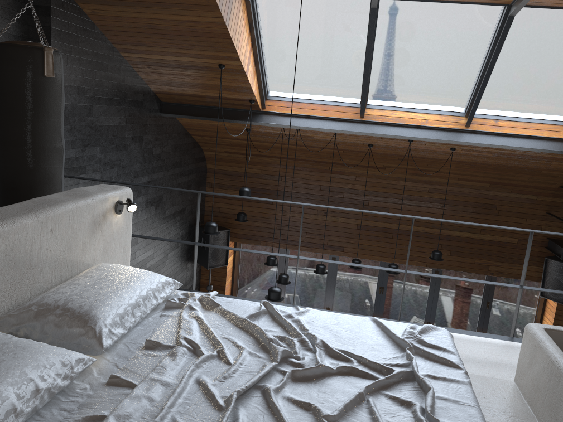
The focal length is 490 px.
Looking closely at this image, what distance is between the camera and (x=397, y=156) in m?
7.57

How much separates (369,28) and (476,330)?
6.45 metres

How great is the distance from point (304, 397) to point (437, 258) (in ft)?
18.7

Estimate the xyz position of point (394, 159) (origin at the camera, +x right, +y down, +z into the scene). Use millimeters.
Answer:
(1771, -803, 7732)

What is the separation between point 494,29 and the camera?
514 centimetres

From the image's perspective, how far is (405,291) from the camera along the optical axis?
30.7 ft

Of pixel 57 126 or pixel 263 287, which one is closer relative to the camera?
pixel 57 126

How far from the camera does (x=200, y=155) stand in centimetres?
860

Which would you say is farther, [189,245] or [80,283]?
[189,245]

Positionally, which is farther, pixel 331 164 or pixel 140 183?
pixel 331 164

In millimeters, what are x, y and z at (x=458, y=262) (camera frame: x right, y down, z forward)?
(3084, 904, 8624)

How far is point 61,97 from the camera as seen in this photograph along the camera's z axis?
341cm

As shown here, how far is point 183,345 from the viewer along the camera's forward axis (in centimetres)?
207

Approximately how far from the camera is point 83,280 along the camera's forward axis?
233 centimetres

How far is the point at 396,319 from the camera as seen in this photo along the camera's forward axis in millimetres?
9468

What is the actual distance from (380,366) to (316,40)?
14.6 ft

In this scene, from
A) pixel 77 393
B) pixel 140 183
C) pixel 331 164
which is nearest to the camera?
pixel 77 393

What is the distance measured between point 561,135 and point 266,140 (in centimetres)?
402

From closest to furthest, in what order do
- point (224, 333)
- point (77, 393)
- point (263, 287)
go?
point (77, 393) < point (224, 333) < point (263, 287)

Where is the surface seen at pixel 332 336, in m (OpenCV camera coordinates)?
(0.24, 0.60, 2.35)

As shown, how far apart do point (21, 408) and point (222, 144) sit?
697cm

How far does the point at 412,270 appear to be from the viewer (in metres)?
9.25

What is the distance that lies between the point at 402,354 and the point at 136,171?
4.77 m
